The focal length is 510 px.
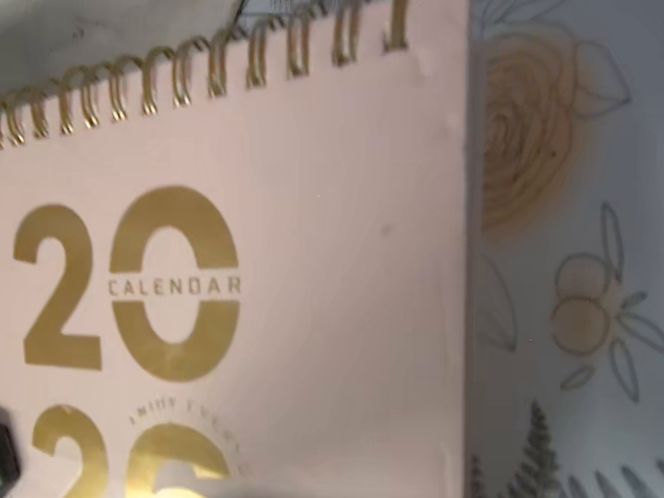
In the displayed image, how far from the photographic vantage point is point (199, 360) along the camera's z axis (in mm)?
88

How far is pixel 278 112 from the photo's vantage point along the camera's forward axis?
0.083 meters

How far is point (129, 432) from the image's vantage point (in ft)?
0.310

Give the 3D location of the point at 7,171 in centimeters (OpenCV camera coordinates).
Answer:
(-7.4, -1.6, 11.5)

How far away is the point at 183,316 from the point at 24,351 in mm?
51

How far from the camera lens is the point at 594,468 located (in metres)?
0.092

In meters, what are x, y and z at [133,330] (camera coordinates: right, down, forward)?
(-0.038, 0.015, 0.095)

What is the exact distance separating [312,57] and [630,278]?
0.212 feet

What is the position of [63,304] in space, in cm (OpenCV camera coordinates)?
(-5.8, 1.1, 10.5)

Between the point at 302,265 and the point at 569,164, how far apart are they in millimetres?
59

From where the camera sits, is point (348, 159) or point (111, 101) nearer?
point (348, 159)

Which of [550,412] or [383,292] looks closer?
[383,292]

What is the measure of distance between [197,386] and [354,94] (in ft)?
0.169

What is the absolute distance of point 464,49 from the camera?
72 mm

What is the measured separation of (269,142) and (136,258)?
0.035 m

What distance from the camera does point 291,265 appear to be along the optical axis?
0.081 meters

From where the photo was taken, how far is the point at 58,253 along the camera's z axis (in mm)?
107

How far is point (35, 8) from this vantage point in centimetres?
22.6

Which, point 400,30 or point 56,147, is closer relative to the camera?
point 400,30

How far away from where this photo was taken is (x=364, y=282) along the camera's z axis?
7.5 cm

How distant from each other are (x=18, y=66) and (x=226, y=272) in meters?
0.212
